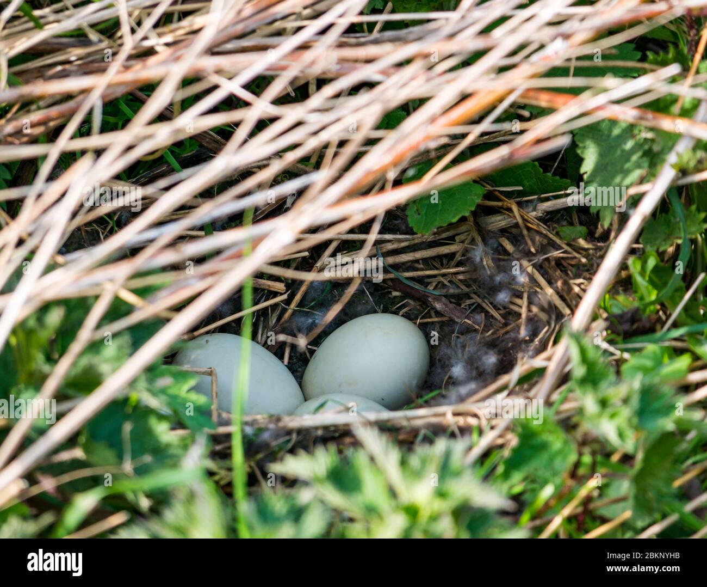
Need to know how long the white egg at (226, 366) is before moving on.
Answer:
5.5cm
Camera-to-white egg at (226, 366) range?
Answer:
41.8cm
